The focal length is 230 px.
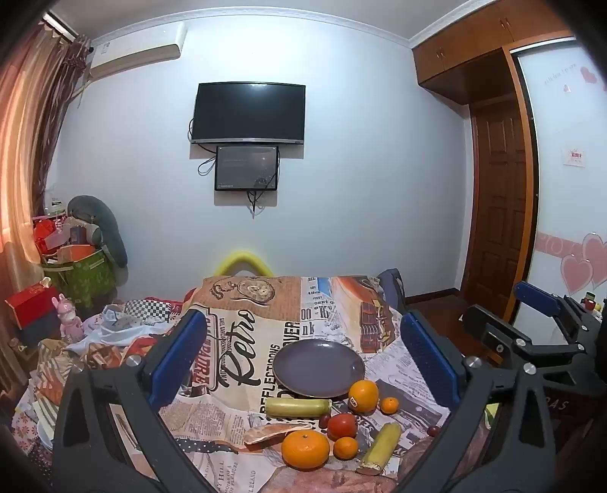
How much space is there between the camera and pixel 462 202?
1911mm

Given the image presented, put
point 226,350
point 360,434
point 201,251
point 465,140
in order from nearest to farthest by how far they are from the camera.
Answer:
point 360,434 → point 226,350 → point 201,251 → point 465,140

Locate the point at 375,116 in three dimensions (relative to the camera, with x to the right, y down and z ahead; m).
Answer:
(0.544, -0.981, 1.539)

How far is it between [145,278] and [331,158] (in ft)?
5.194

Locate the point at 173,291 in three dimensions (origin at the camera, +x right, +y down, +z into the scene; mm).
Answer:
(-931, 339, 1459)

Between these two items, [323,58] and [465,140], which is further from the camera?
[465,140]

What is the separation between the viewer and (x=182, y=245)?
1.418 meters

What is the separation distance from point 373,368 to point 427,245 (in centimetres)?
174.6

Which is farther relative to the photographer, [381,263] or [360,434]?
[381,263]

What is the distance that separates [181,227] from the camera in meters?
1.396

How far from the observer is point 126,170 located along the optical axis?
47.53 inches

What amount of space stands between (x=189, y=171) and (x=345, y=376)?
144.3 cm

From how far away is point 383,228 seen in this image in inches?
68.48

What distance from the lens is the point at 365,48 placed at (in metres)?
1.385

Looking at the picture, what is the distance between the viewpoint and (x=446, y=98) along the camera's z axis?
5.397ft

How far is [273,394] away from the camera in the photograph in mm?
374

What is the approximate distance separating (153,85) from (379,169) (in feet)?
5.960

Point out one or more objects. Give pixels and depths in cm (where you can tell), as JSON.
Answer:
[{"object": "small mandarin", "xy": [389, 405], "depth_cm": 32.4}, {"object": "large orange", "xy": [363, 396], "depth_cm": 32.6}, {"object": "brownish peel-like scrap", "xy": [273, 432], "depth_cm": 25.9}, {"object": "tabletop", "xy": [235, 333], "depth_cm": 53.8}, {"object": "grey plate", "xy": [319, 366], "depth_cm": 46.2}, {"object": "large mandarin", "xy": [305, 449]}]
